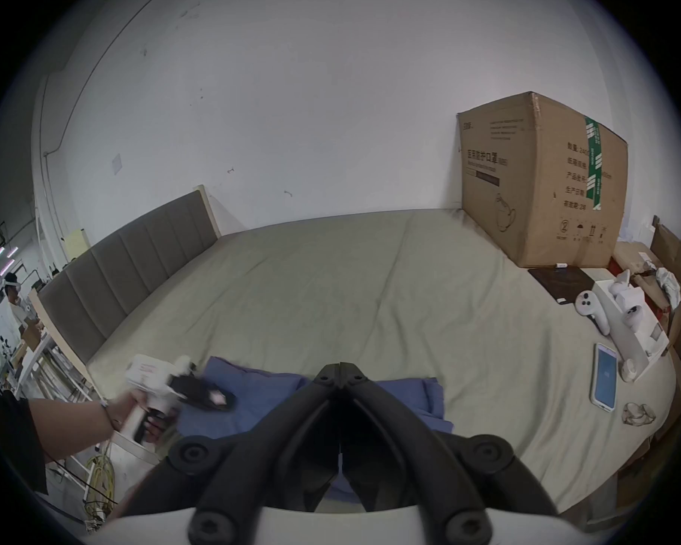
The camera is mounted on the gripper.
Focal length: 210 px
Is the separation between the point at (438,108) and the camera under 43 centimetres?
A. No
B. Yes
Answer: A
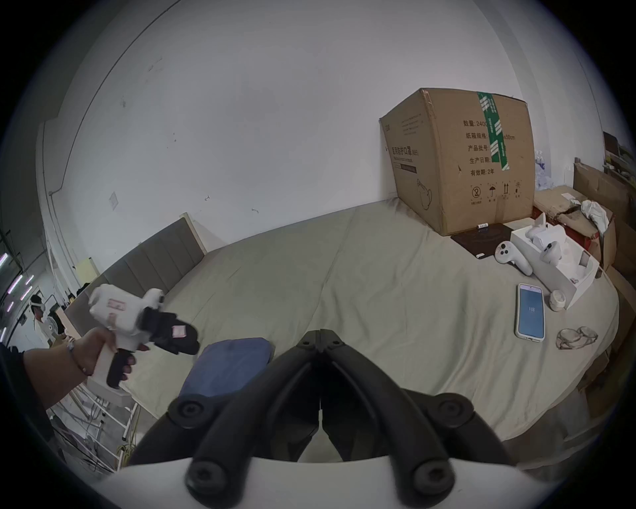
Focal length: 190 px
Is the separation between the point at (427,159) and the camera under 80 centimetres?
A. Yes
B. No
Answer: A
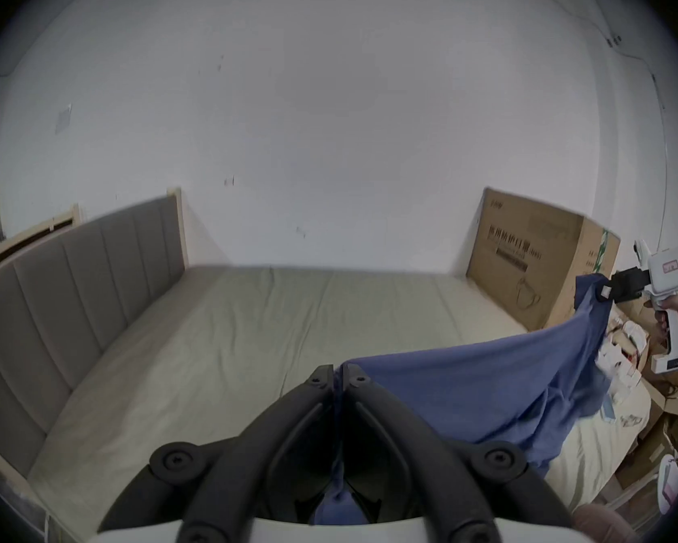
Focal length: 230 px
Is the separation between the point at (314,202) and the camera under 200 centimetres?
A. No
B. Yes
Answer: B
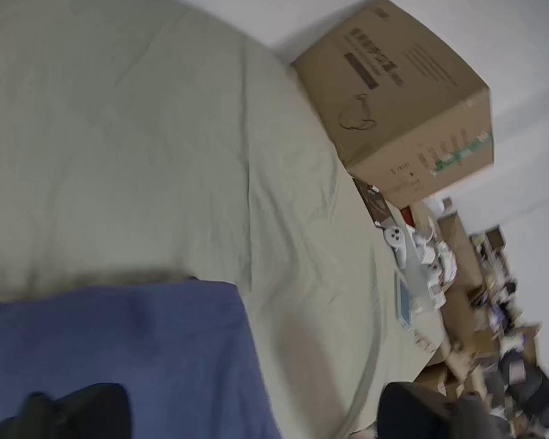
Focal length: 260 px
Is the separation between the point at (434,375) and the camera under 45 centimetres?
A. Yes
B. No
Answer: B
